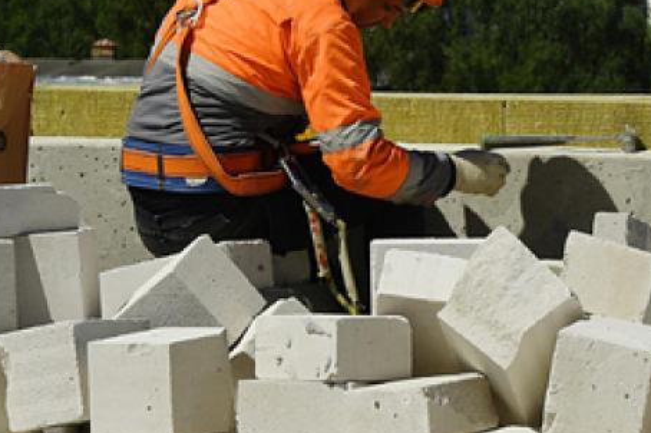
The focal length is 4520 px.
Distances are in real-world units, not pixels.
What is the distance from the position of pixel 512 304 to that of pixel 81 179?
16.4 ft

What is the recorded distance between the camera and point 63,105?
2034cm

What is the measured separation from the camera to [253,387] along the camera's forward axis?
13171mm

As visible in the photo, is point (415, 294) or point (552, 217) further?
point (552, 217)

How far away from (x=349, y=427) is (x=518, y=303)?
61 centimetres

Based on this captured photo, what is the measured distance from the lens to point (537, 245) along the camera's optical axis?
16182 mm

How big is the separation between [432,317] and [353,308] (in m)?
1.91

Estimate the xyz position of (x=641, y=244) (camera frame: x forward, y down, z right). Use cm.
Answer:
(1469, 9, 103)

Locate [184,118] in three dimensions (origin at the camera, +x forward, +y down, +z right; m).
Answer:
(15.25, -0.33, -0.48)

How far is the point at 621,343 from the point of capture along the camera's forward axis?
40.6ft

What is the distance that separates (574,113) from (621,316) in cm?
419

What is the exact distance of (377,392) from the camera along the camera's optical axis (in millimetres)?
12730

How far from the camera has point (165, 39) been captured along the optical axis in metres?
15.6

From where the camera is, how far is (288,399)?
43.0 ft

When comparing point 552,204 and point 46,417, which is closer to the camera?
point 46,417

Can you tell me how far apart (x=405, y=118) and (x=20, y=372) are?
5088 mm

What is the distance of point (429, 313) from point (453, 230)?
3.00 metres

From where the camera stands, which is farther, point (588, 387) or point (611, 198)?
point (611, 198)

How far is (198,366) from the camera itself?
13.3 metres

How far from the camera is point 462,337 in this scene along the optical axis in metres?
13.0

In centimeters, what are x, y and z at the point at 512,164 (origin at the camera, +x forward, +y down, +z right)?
(1620, -19, 67)
